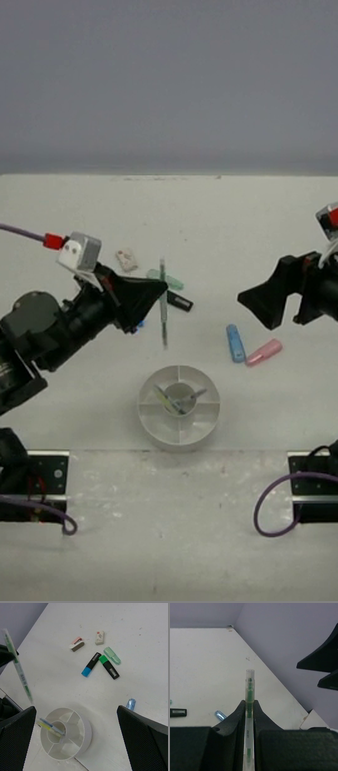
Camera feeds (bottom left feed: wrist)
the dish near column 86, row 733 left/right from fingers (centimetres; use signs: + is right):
2.6
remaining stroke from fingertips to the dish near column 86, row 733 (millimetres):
71
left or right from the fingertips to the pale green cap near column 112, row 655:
right
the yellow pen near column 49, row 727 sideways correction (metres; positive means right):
-0.078
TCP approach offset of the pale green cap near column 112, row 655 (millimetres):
336
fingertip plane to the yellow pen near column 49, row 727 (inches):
3.1
